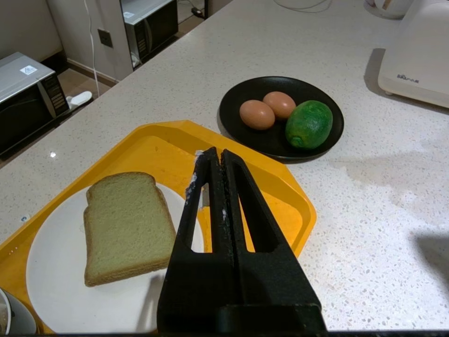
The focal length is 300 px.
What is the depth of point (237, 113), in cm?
50.3
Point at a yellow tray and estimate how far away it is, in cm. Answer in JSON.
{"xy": [156, 150], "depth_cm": 46.5}
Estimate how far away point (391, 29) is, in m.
0.698
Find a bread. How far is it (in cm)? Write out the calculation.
Position in the image: (129, 228)
Opposite edges: (85, 234), (170, 215)
Size in the image = sqrt((170 - 85)^2 + (234 - 215)^2) = 87 px
Actual size: about 10.1 cm
Depth = focal length * actual size / size in the image = 300 * 10.1 / 87 = 34.8 cm
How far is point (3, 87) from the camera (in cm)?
145.1
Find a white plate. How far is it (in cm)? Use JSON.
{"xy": [112, 307], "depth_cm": 31.4}
